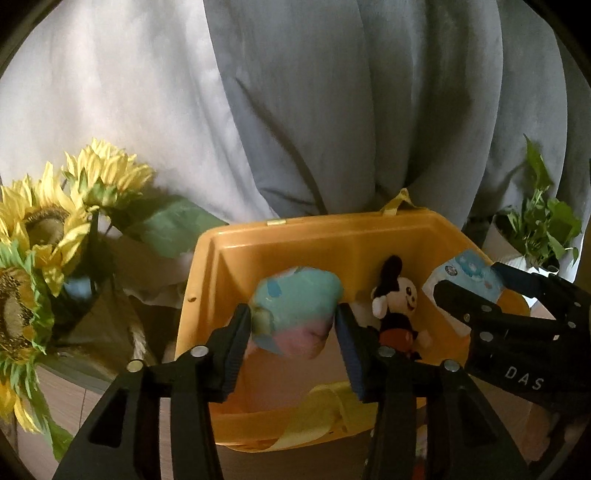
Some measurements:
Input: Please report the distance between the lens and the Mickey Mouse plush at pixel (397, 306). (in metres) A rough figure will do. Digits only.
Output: 0.24
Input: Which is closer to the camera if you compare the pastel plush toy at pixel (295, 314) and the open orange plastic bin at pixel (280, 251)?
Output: pastel plush toy
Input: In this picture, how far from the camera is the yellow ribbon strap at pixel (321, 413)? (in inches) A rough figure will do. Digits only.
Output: 3
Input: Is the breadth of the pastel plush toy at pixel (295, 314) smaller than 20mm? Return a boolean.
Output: False
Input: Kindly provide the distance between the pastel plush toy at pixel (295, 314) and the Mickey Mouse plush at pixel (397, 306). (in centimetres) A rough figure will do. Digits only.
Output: 18
